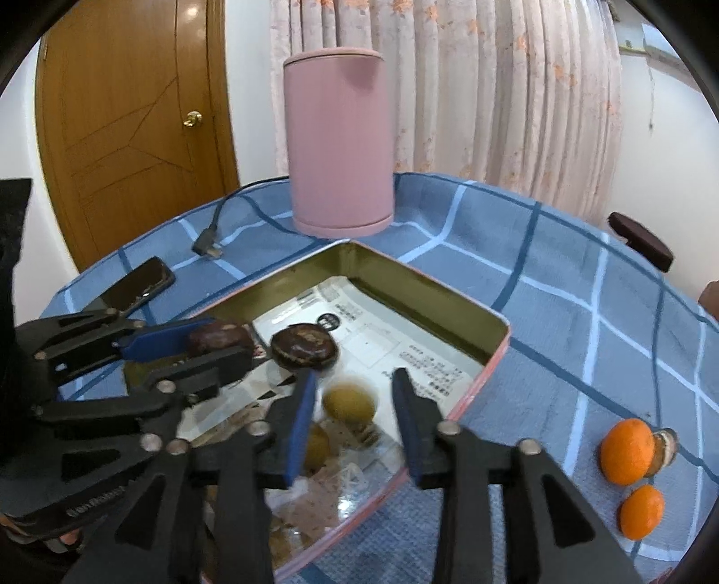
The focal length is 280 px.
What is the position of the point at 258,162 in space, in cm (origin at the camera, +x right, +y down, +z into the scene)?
(-33.8, -52.8, 86.0)

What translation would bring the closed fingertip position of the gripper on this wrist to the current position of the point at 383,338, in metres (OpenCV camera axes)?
(0.022, -0.013, 0.072)

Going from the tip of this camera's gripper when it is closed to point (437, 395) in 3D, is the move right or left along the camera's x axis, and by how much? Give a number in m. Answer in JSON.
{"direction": "right", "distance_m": 0.053}

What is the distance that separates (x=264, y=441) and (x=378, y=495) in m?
0.047

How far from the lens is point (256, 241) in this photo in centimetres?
32.1

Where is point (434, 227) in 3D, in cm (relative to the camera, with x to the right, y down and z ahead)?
(10.9, -10.4, 33.8)

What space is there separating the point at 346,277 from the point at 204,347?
0.153 m

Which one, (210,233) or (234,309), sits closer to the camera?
(234,309)

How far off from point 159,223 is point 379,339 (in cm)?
105.1

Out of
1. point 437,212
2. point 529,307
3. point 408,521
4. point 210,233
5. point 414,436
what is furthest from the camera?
point 437,212

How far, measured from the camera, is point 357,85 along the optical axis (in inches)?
8.34

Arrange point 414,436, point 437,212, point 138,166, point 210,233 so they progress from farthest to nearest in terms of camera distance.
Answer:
point 138,166
point 437,212
point 210,233
point 414,436

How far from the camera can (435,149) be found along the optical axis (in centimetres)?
97.6

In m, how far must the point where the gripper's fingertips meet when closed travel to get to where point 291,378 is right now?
0.061

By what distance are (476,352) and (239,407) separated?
0.164m

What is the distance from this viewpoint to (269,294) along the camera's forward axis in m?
0.196

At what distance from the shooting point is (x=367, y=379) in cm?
17.5

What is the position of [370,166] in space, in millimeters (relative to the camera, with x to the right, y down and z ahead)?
(22, -159, 281)

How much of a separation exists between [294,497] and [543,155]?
1702 mm

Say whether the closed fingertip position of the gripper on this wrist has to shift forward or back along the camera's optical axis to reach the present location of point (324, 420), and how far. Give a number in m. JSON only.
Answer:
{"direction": "forward", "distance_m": 0.023}

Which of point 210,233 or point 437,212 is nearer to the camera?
point 210,233

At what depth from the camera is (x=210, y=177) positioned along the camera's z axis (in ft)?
2.742

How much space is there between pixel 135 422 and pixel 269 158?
93.2cm

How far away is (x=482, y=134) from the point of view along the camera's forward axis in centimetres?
94.3

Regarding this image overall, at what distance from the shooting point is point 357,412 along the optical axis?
5.10 inches

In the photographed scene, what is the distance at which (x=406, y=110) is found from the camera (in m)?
0.780
